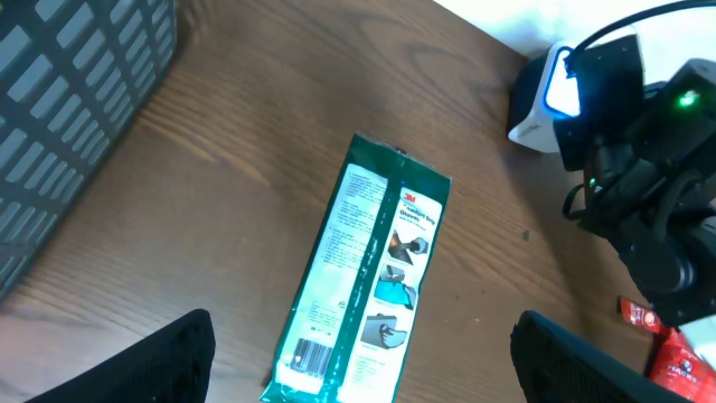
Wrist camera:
the white scanner near (547, 103) range from camera: 466 millimeters
the surface at (446, 82) depth from viewpoint: 504 millimeters
the white scanner near (547, 103) to the surface at (387, 384) dist: 393 millimeters
the surface at (506, 130) depth (from camera): 521 millimeters
camera depth of the surface at (614, 76): 319 millimeters
distance the surface at (439, 221) to the surface at (487, 116): 178 millimeters
